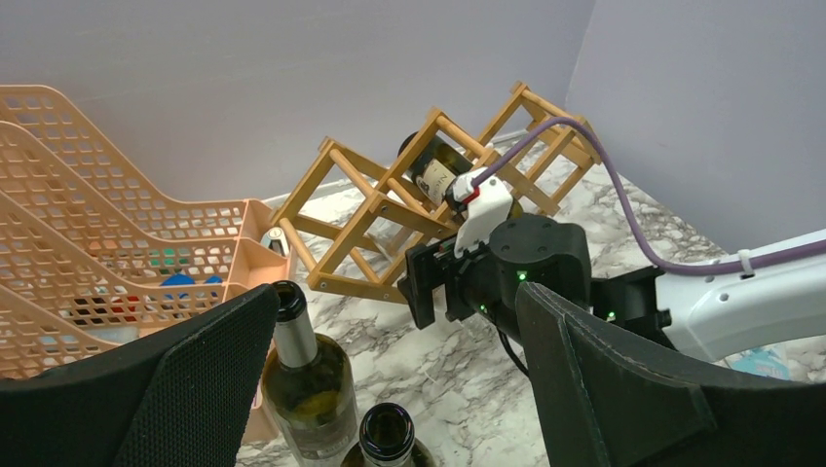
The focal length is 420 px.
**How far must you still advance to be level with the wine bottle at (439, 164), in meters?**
0.350 m

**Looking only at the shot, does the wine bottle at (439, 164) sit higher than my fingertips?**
Yes

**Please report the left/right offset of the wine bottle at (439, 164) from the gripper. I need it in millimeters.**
Right by 40 mm

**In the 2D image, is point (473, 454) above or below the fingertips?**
Below

